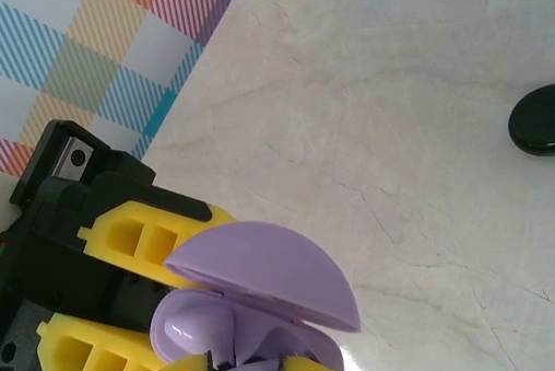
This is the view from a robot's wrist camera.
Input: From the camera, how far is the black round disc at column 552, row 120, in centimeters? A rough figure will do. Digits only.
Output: 28
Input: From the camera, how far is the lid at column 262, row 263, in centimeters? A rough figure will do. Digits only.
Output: 9
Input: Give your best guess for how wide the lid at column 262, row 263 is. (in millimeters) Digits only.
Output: 20
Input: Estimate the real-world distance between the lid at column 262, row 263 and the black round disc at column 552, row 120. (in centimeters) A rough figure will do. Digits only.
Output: 29
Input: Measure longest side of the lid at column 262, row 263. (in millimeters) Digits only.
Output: 38
